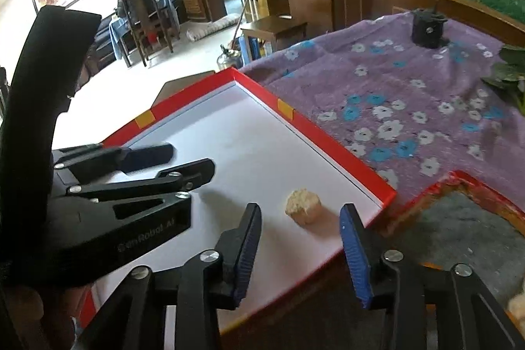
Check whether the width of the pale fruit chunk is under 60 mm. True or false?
true
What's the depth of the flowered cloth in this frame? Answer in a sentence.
Relative to the camera, the flowered cloth sits at a depth of 250 mm.
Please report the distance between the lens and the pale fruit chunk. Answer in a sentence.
Measured from the camera, the pale fruit chunk is 165 mm away.
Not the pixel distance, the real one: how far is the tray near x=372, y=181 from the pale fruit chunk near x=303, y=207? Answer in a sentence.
The real-world distance between the tray and the pale fruit chunk is approximately 54 mm.
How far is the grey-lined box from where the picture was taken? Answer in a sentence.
From the lens, the grey-lined box is about 140 mm away.
